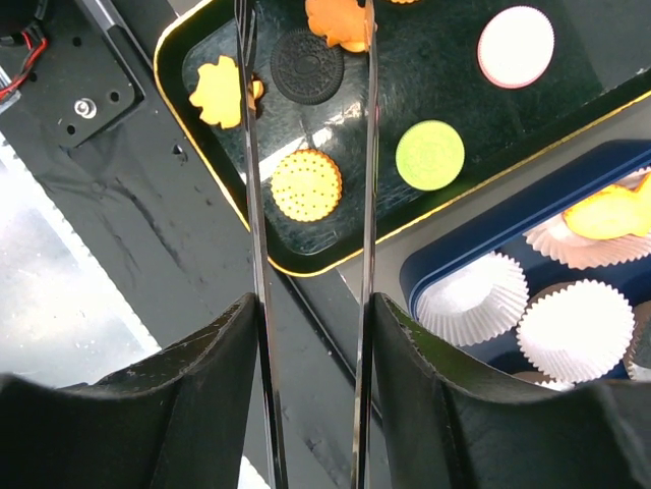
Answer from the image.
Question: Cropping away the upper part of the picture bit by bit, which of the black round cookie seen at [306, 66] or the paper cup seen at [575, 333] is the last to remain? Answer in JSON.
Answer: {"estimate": "the paper cup"}

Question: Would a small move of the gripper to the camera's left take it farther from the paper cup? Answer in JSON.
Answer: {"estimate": "yes"}

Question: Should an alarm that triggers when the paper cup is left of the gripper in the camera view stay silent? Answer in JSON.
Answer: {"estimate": "yes"}

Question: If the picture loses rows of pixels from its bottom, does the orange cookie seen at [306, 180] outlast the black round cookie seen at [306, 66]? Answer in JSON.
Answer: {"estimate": "no"}

